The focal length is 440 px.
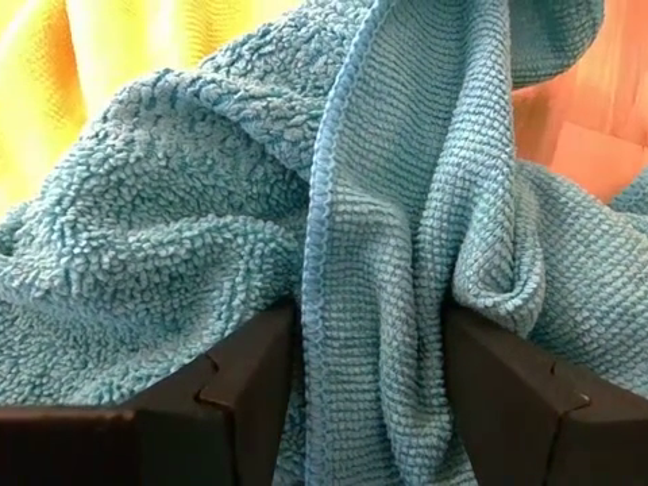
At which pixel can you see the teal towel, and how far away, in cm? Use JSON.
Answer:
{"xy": [235, 230], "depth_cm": 10.0}

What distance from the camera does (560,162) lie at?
5.35 inches

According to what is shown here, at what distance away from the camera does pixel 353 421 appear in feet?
0.304

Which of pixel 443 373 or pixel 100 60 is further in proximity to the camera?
pixel 100 60

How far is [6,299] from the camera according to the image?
3.91 inches

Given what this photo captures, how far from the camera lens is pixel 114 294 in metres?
0.095

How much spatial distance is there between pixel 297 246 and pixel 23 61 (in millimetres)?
110

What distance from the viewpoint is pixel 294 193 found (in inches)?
4.16

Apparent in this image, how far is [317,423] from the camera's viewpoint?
0.300ft

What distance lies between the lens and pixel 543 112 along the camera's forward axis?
0.471 ft

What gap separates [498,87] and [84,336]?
0.112 meters

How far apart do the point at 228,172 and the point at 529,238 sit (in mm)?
69

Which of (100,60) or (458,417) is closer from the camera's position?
(458,417)

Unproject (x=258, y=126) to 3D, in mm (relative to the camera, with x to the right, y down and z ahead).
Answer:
(-14, -26, 98)

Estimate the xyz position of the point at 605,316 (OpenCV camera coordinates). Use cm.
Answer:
(6.0, 1.6, 9.1)

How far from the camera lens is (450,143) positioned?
10.0 cm

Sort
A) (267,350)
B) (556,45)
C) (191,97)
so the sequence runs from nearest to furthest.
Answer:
(267,350) → (191,97) → (556,45)

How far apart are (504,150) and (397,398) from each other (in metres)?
0.058
